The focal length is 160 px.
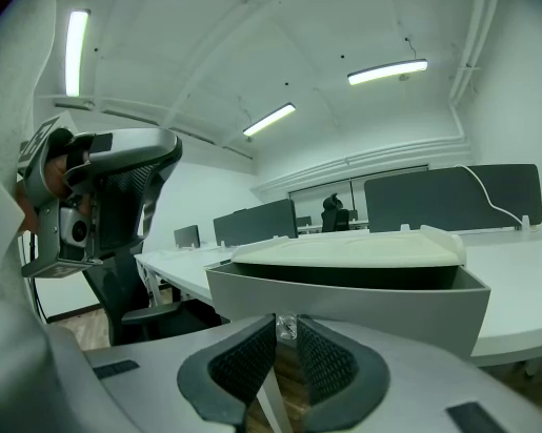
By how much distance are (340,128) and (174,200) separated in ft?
12.77

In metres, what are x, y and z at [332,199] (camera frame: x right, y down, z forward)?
(0.707, -0.212, 1.769)

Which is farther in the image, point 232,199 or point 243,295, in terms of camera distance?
point 232,199

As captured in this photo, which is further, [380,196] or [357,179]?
[357,179]

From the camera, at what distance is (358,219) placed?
3570 mm

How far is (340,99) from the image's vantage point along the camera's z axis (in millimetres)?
2718

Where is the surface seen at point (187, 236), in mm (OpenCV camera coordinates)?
(-963, 220, 1726)

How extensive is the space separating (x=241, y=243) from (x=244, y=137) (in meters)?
3.86

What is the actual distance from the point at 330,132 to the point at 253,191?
8.745 ft

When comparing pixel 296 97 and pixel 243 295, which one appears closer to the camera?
pixel 243 295

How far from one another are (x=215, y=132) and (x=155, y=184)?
14.169 feet

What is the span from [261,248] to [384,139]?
3704 mm

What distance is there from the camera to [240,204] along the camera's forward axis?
433.8 centimetres

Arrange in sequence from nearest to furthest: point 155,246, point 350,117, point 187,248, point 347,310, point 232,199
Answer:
point 347,310 → point 187,248 → point 155,246 → point 350,117 → point 232,199

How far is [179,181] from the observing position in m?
3.17

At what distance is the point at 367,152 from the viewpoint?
2.74 m

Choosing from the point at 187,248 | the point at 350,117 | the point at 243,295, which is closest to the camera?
the point at 243,295

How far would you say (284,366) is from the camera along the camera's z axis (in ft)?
2.41

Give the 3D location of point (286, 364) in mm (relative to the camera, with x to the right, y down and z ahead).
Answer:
(84, 930, 749)

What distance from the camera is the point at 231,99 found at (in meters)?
2.79

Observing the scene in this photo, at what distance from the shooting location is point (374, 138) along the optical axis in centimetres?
277.1

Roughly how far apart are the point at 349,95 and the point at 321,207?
9.065 feet

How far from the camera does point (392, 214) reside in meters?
0.52
